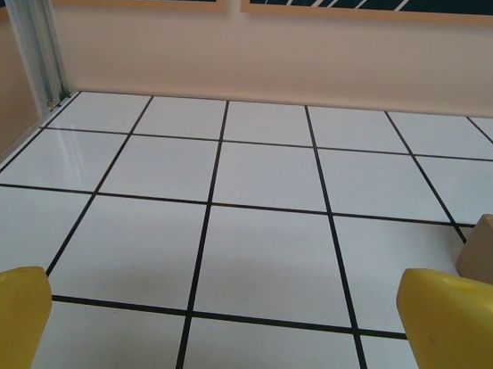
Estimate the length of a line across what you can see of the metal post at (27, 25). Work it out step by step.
Actual span ≈ 5.1 cm
Endpoints: (13, 30), (52, 19)
Span in the image = √((52 - 13)² + (30 - 19)²) = 41 px
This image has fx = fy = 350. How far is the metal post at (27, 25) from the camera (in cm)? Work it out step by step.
Depth = focal length × actual span / span in the image = 350 × 5.1 / 41 = 43.5 cm
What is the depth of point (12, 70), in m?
0.438
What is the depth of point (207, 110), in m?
0.434
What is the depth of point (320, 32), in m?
0.440
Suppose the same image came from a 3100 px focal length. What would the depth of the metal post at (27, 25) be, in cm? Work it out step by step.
Depth = focal length × actual span / span in the image = 3100 × 5.1 / 41 = 385.6 cm
